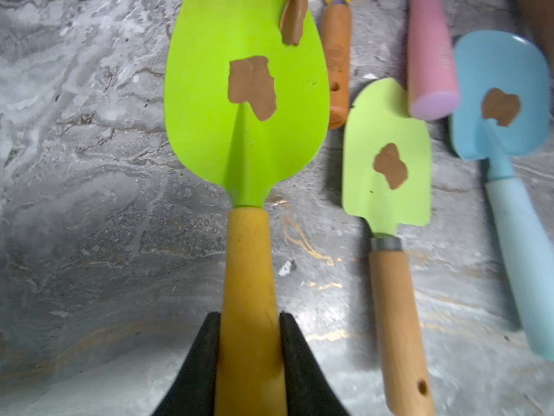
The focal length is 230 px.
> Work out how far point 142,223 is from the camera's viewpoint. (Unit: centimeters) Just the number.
15.0
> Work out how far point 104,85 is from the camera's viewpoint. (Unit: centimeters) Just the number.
15.1
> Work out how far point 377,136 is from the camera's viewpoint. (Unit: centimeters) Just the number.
17.1
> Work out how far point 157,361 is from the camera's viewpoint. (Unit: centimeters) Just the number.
14.6
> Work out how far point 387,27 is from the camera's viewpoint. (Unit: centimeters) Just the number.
18.4
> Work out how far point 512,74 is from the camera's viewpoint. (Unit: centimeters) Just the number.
18.2
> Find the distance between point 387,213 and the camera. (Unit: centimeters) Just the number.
16.7
